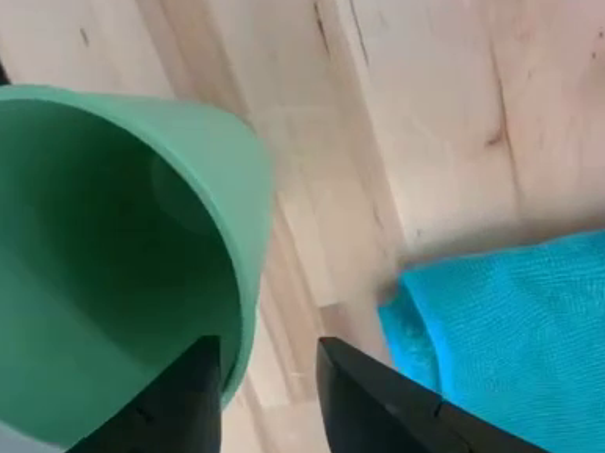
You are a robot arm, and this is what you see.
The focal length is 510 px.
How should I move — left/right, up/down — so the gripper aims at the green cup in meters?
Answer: left 0.069 metres, up 0.009 metres
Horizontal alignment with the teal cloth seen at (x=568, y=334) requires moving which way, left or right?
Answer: right
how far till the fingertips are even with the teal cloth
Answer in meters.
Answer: 0.067 metres
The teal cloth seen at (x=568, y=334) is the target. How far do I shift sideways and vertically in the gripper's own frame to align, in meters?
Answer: right 0.109 metres, down 0.029 metres
